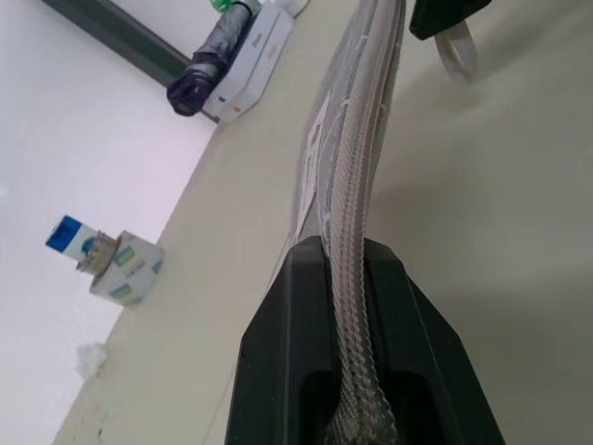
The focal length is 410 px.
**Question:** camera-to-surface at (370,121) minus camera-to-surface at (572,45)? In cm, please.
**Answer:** -8.9

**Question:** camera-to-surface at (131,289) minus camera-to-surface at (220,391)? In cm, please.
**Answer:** 25.1

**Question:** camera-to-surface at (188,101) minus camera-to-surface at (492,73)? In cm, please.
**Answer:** 34.6

